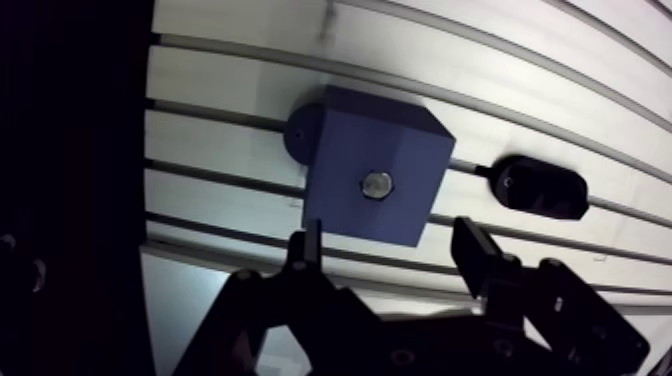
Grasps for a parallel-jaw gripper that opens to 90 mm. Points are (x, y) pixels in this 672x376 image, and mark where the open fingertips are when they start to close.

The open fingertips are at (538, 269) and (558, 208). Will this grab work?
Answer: No

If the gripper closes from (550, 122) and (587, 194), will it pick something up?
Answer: No

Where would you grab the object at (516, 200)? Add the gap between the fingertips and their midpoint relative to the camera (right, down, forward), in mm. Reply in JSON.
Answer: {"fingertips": [[530, 220], [553, 160]], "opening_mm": 57, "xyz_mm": [186, -1, 286]}

